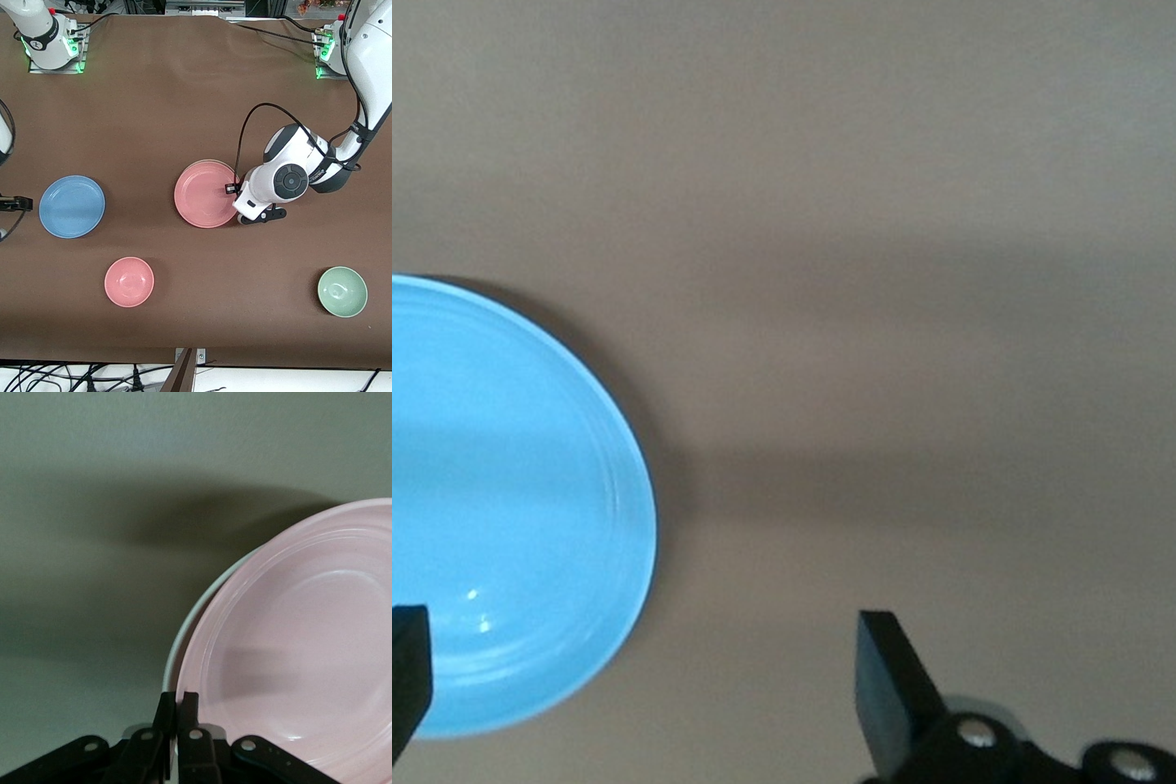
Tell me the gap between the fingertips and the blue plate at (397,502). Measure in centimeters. 17.1 cm
